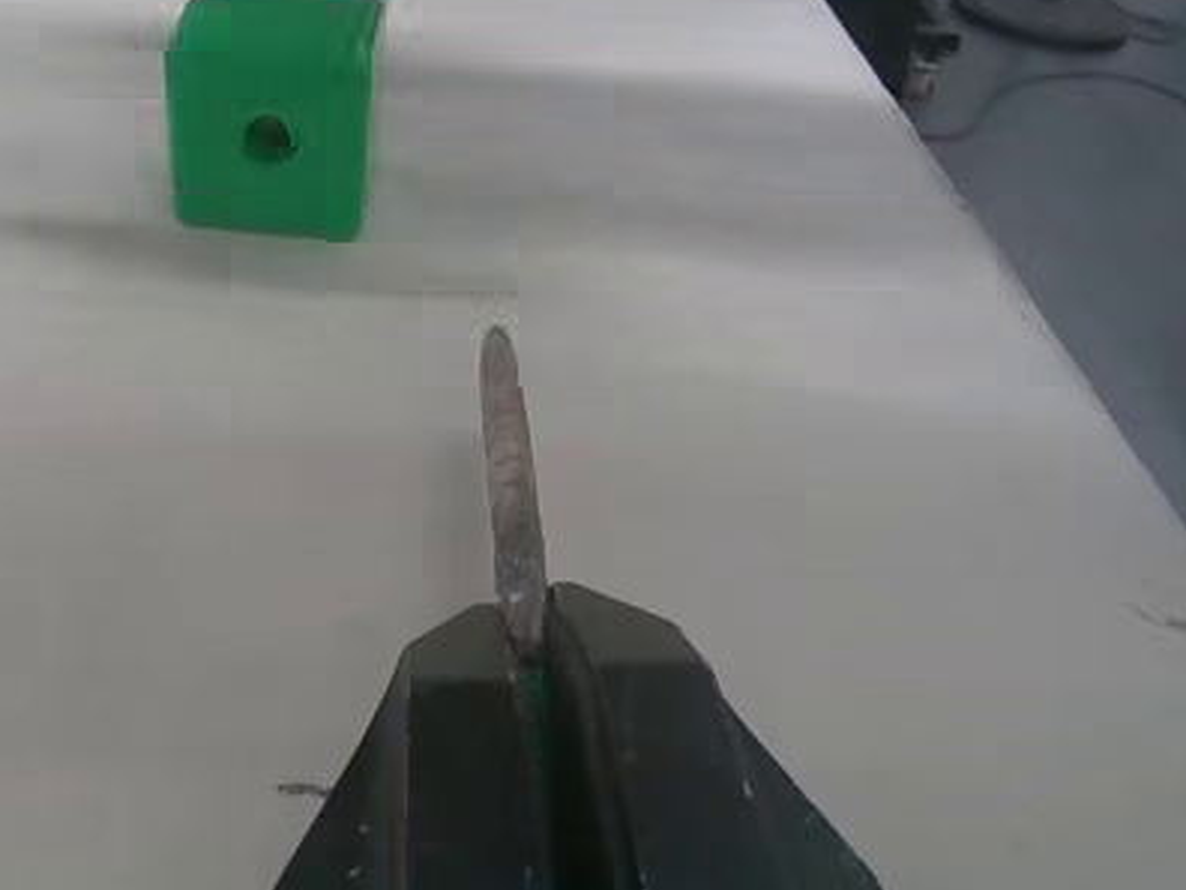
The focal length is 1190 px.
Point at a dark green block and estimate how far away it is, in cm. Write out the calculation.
Position in the image: (274, 52)
Endpoints: (168, 96), (371, 113)
Size in the image = √((371 − 168)² + (113 − 96)²) = 204 px
True size ≈ 2.8 cm
Distance from the camera = focal length × true size ÷ size in the image = 1190 × 2.8 ÷ 204 = 16.3 cm
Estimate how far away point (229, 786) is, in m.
0.103
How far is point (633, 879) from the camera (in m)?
0.063
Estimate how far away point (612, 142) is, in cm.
21.6
